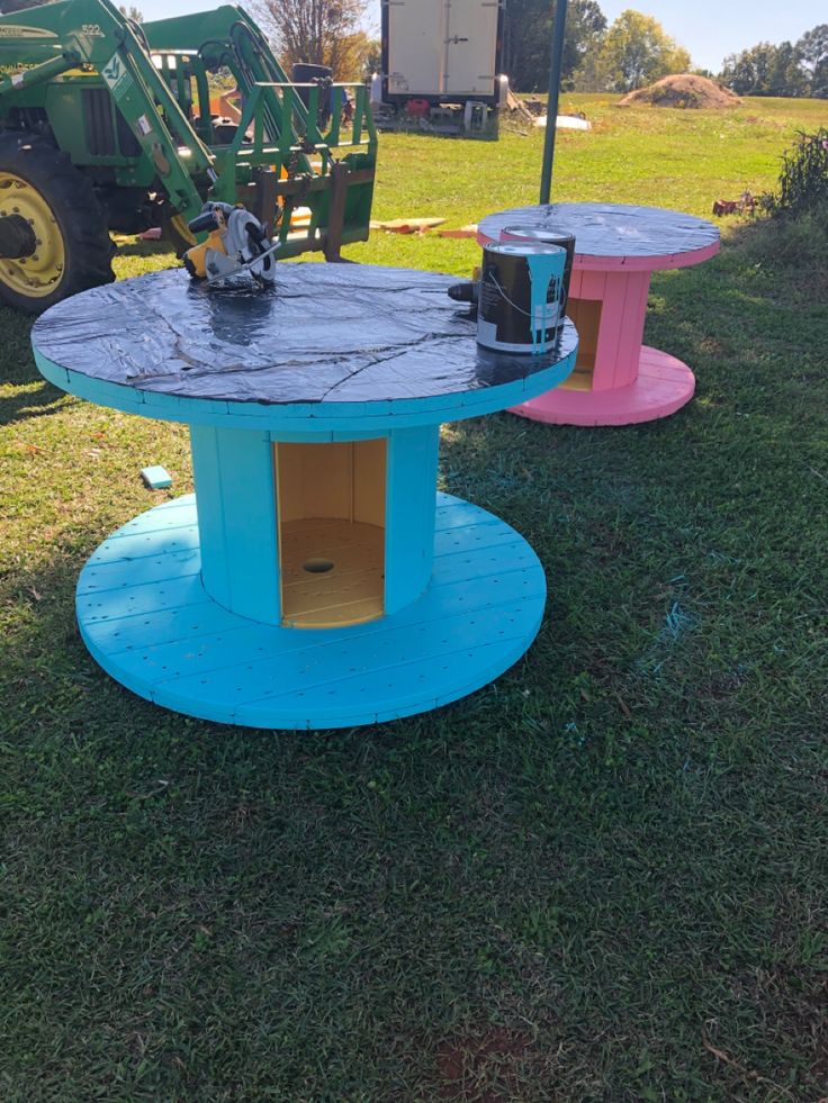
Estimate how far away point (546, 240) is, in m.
2.386
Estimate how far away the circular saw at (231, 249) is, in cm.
287.1
